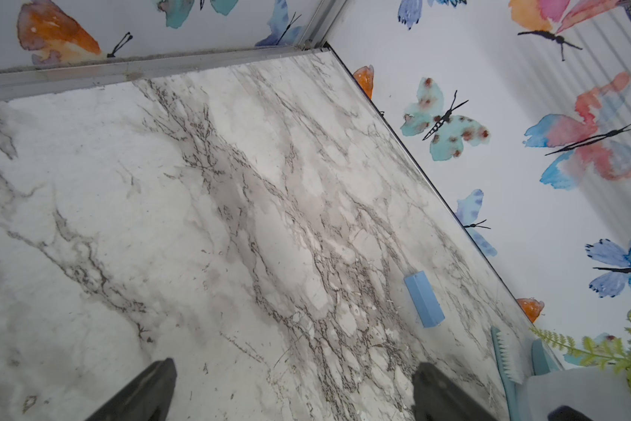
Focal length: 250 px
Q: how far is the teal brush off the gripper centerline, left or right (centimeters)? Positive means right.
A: 31.6
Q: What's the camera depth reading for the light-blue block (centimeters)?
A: 31.2
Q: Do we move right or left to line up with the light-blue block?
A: right
